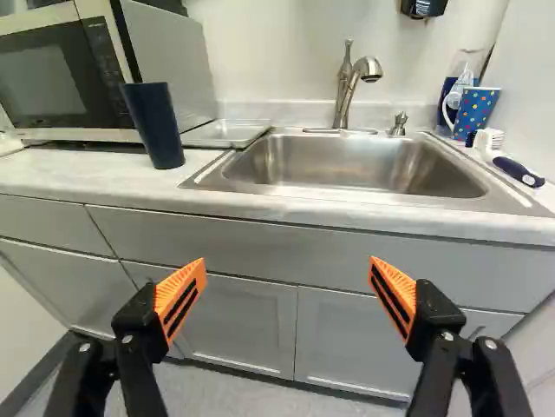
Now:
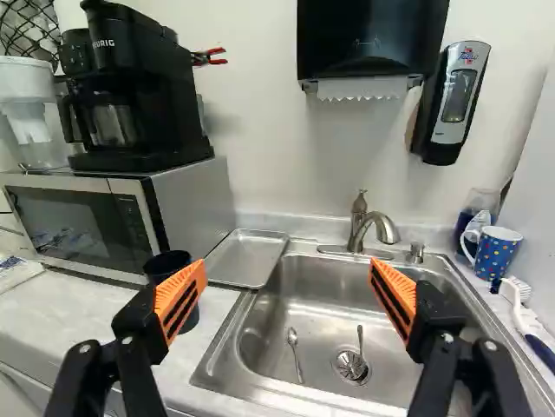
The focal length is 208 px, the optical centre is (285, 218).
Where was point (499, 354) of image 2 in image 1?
on the gripper
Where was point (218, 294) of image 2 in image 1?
[201, 152]
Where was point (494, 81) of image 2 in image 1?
out of view
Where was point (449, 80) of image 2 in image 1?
out of view
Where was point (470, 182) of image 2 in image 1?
[457, 49]
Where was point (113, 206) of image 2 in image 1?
[83, 38]
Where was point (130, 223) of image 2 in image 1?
[102, 58]
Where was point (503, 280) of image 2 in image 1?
[478, 130]
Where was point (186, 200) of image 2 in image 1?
[159, 48]
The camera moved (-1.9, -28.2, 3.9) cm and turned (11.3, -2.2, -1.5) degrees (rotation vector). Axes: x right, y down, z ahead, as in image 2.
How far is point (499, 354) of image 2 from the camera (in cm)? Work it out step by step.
In image 1: it moves with the camera, so can't triangulate
Depth ≈ 9.4 cm
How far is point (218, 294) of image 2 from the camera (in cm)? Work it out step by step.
In image 1: (201, 152)
Lens distortion: small
Without the rotation = (201, 152) rotated by (-11.3, 2.2, 1.5) degrees = (215, 194)
Parallax in y = 194 − 294 = -100 px
Pixels from centre = 194 − 218 = -24 px
Depth = (focal length × move down − pixels from centre × move ahead) ÷ parallax = (208 × (-28.2) − (-24) × 3.9) ÷ (-100) = (-5865.6 − (-93.6)) ÷ (-100) = -5772 ÷ (-100) = 57.7 cm
